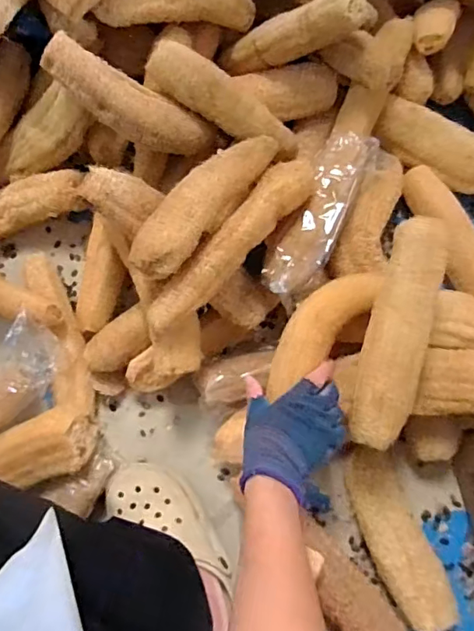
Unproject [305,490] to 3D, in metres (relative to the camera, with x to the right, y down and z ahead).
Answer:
(0.089, 0.230, 0.719)

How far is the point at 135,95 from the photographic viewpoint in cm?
59.1

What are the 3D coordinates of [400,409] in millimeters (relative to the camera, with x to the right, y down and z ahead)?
(175, 98, 574)

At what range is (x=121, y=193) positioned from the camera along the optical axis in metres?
0.57

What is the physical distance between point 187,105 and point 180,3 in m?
0.15

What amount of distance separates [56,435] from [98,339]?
0.436ft

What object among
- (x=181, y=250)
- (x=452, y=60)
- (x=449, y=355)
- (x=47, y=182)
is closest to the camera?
(x=181, y=250)

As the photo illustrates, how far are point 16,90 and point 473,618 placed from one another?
3.074 ft

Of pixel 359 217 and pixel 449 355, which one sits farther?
pixel 359 217

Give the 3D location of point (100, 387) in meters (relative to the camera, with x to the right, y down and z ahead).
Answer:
(-0.192, 0.098, 0.706)

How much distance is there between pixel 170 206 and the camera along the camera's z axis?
56.8 cm

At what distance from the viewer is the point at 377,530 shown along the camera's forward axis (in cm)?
68.3

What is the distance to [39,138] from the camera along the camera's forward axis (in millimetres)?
690

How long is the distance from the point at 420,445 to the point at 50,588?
49.4 centimetres

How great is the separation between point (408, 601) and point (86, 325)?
1.720 ft

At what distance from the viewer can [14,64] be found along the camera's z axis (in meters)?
0.67

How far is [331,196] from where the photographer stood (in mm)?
652

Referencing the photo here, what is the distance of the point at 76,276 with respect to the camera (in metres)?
0.77

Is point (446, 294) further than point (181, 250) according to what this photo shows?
Yes

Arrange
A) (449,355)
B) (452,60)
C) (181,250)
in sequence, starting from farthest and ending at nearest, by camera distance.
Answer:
(452,60) → (449,355) → (181,250)

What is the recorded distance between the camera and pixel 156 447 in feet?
2.39

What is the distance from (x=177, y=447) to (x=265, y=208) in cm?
36.1
